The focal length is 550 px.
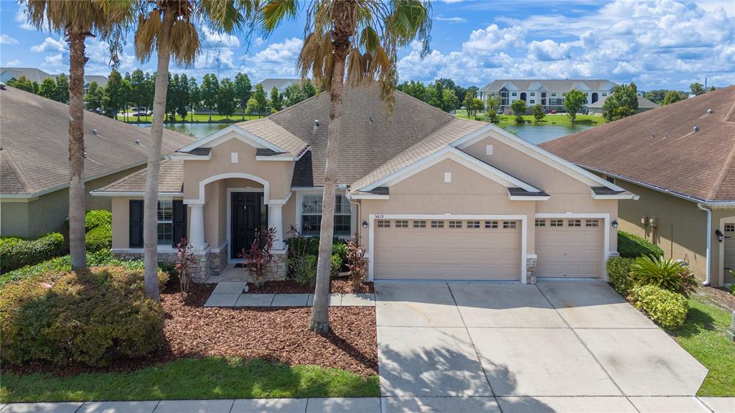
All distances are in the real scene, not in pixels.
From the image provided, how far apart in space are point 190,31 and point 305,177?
636 cm

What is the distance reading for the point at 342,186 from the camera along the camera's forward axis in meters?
16.6

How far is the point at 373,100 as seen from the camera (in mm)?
21344

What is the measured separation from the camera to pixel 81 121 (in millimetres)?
12562

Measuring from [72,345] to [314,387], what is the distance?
13.7ft

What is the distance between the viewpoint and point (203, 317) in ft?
40.2

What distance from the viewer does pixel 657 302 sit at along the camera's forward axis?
40.0 ft

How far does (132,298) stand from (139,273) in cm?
238

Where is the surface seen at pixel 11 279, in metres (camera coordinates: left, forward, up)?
(9.03, 13.91, -1.86)

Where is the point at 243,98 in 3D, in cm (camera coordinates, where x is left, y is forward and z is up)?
(1563, 6919, 1359)

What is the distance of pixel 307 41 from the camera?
11.0m

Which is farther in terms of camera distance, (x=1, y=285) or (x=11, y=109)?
(x=11, y=109)

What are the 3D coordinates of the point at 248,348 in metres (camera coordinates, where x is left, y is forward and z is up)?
(2.25, 10.37, -2.69)

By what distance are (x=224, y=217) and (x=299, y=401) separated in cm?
927

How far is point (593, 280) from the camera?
1535 cm

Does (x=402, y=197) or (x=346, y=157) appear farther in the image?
(x=346, y=157)

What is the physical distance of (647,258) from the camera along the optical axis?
13.9 metres

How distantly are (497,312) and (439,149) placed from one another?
4918 mm

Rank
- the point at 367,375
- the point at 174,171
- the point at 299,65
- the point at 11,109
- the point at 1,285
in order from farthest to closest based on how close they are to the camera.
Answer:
the point at 11,109 > the point at 174,171 > the point at 1,285 > the point at 299,65 > the point at 367,375

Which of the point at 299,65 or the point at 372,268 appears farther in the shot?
the point at 372,268

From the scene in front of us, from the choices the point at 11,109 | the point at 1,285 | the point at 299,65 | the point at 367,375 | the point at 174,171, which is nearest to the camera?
the point at 367,375

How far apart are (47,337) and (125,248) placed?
679cm

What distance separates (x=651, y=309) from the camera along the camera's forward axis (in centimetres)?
1226
